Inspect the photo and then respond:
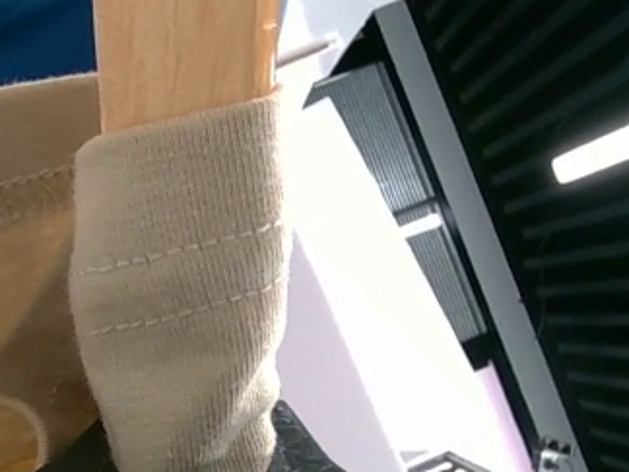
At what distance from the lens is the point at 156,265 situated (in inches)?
3.44

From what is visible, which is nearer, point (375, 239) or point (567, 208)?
point (375, 239)

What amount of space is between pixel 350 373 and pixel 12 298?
2.478 feet

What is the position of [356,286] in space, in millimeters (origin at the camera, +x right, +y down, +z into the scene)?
(114, 147, 2177)

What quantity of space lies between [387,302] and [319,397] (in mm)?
1358

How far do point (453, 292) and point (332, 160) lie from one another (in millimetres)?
2123

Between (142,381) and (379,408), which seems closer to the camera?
(142,381)

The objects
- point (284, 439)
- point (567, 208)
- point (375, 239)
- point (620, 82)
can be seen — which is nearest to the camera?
point (284, 439)

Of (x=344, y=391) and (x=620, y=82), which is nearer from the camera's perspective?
(x=344, y=391)

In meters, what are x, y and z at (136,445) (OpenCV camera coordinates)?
(-0.021, 0.025, 0.088)

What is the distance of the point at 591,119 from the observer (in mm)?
3177

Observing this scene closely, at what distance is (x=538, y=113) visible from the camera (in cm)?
350.5

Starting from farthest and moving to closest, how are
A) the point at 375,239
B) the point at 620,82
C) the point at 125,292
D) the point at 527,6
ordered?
the point at 527,6, the point at 620,82, the point at 375,239, the point at 125,292

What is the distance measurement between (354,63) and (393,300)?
2.125 meters

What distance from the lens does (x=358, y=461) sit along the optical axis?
85.4 cm

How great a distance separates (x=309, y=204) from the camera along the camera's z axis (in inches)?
85.96

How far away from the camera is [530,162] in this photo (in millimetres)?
3689

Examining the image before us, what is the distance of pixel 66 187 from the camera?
0.131 meters

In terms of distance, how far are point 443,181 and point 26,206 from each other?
4030 mm

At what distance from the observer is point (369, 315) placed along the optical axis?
7.132 feet

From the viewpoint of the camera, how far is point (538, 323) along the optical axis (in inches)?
165.39

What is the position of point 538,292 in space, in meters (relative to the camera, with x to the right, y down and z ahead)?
(1.155, 0.303, 4.083)

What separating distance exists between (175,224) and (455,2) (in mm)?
3875
